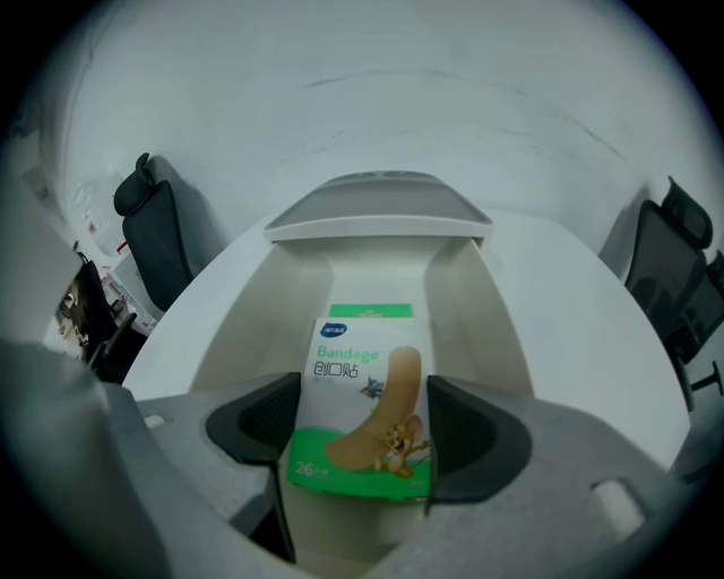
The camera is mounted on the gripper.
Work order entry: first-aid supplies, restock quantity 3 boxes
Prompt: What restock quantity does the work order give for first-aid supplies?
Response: The work order gives a restock quantity of 3 boxes.

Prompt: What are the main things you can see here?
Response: Bandage box, open container, gripper, table, office chairs

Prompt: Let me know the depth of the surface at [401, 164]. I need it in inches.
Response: 13.6 inches

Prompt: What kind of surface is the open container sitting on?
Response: A white table

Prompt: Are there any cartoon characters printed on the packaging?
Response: Yes, a cartoon cat and mouse

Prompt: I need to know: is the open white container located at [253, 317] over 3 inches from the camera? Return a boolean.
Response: true

